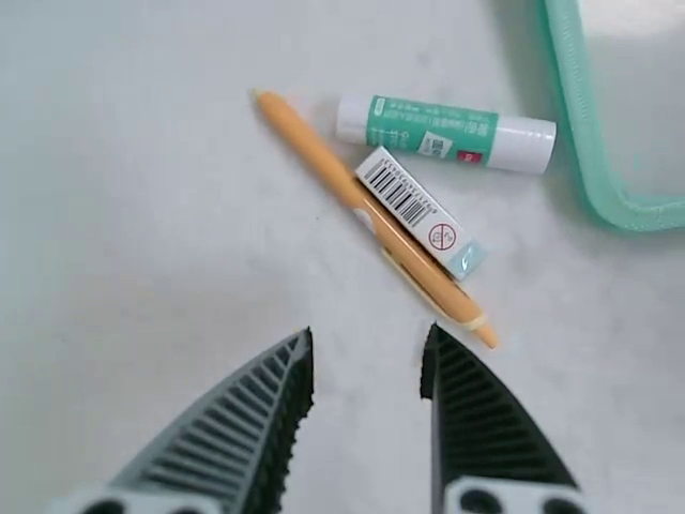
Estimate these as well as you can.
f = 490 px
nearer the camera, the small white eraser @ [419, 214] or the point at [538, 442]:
point at [538, 442]
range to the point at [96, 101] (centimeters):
20.0
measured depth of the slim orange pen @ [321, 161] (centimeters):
18.4
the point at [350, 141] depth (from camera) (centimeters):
18.5
